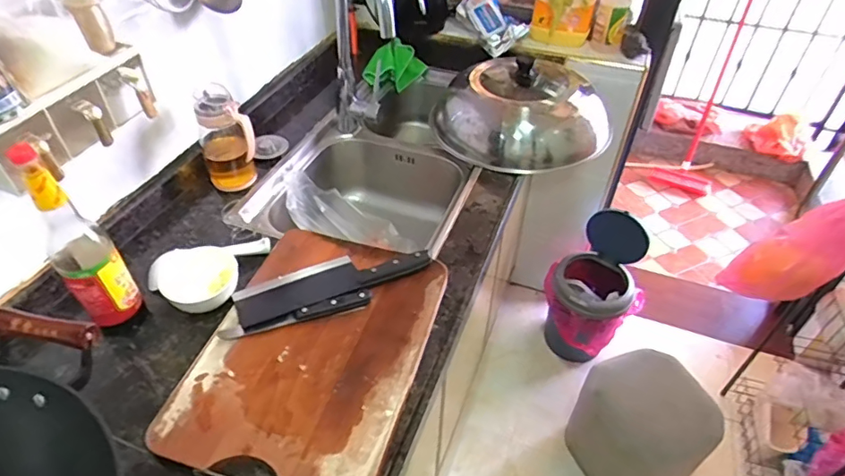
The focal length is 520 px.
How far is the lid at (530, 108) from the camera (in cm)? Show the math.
Edges: (429, 127), (606, 109)
Physical size ≈ 40.7 cm
Apparent size = sqrt((606 - 429)^2 + (127 - 109)^2) = 178 px
Depth = focal length * physical size / apparent size = 520 * 40.7 / 178 = 118.9 cm
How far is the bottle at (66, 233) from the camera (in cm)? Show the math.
Edges: (9, 147), (127, 320)
Physical size ≈ 26.3 cm
Apparent size = sqrt((127 - 9)^2 + (320 - 147)^2) = 209 px
Depth = focal length * physical size / apparent size = 520 * 26.3 / 209 = 65.4 cm
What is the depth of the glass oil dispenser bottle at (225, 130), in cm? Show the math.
Edges: (214, 82), (236, 192)
Physical size ≈ 20.6 cm
Apparent size = sqrt((236 - 214)^2 + (192 - 82)^2) = 112 px
Depth = focal length * physical size / apparent size = 520 * 20.6 / 112 = 95.6 cm
